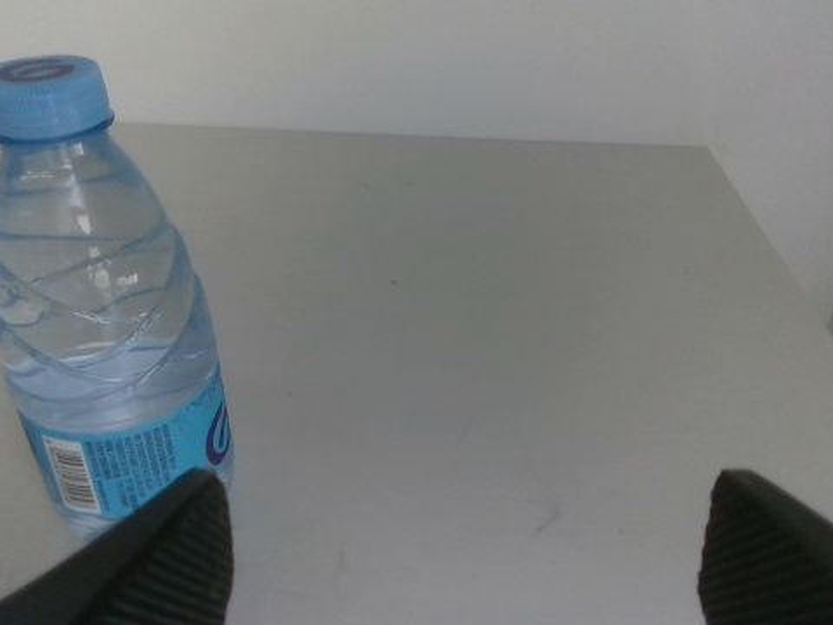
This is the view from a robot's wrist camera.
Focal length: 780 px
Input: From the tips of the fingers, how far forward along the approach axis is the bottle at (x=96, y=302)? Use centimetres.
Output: 10.9 centimetres
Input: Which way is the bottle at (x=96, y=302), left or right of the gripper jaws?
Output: Left
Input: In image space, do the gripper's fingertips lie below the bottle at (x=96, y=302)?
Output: Yes
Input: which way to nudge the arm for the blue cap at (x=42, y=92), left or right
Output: Left
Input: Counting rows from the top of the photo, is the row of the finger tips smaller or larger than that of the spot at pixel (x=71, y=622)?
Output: Smaller
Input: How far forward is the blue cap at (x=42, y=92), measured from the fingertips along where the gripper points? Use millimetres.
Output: 107 millimetres
